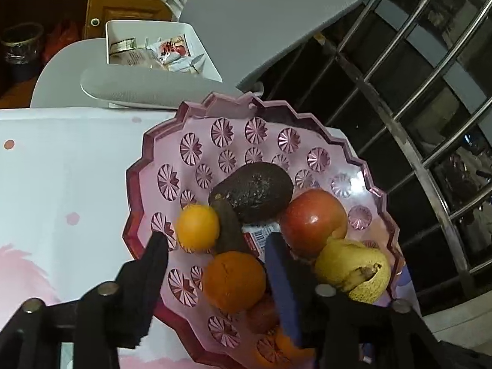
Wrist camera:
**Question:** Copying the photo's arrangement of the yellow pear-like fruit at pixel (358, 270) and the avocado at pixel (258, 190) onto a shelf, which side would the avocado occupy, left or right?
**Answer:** Left

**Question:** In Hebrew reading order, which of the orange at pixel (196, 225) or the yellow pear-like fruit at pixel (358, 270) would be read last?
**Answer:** The orange

